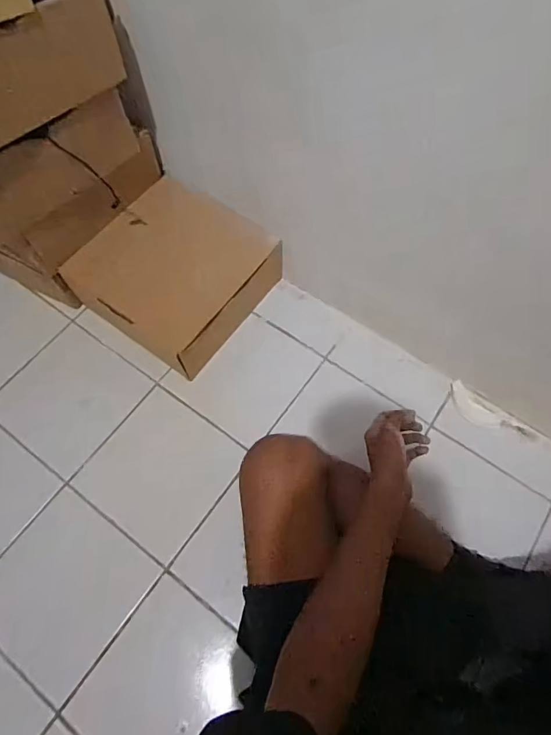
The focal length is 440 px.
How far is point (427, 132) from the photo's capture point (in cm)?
57.9

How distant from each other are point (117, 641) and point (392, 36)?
33.29 inches

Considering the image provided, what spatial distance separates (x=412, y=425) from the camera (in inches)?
22.85

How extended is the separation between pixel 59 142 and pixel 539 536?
848 mm

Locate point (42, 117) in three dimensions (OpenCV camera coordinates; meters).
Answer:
(-0.290, -0.310, 0.551)

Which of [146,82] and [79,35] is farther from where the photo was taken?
[146,82]

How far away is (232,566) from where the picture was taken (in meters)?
0.65

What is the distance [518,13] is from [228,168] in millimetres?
431

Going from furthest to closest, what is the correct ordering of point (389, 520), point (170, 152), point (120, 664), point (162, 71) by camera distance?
1. point (170, 152)
2. point (162, 71)
3. point (120, 664)
4. point (389, 520)

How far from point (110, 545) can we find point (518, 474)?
2.030ft

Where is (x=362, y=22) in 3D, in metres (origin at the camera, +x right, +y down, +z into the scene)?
(0.105, -0.416, 0.535)

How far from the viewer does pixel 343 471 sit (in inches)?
22.16

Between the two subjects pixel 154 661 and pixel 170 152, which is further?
pixel 170 152

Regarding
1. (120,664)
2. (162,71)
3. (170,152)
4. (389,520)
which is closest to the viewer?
(389,520)

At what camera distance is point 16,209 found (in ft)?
1.96

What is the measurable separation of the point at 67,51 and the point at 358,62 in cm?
35.3

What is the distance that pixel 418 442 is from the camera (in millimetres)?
605

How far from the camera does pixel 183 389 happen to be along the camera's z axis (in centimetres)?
72.7

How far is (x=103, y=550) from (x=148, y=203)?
54.2 centimetres

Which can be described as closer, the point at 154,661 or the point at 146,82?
the point at 154,661

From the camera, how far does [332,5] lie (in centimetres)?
53.2

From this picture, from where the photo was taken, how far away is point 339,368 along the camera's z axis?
727 mm

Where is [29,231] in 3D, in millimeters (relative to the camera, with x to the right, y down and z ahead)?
(-352, -195, 634)
